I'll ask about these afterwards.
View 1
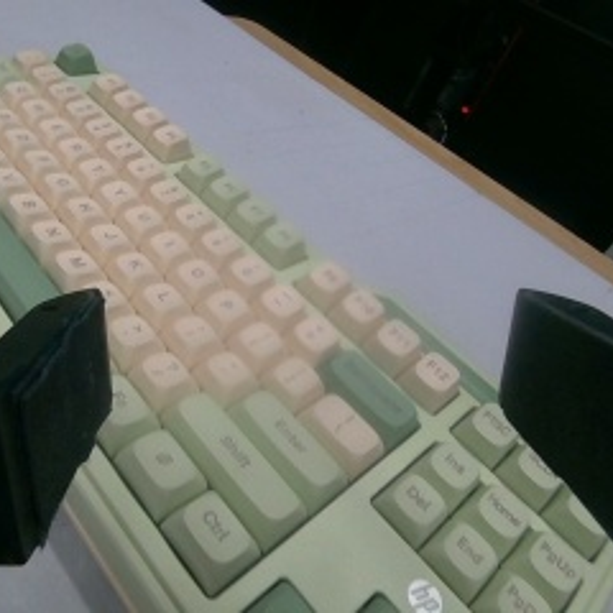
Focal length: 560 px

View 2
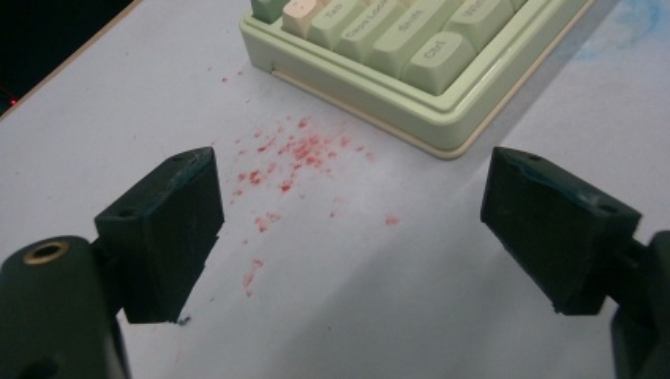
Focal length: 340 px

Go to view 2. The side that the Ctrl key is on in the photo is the right.
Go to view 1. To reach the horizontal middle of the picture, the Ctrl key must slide right.
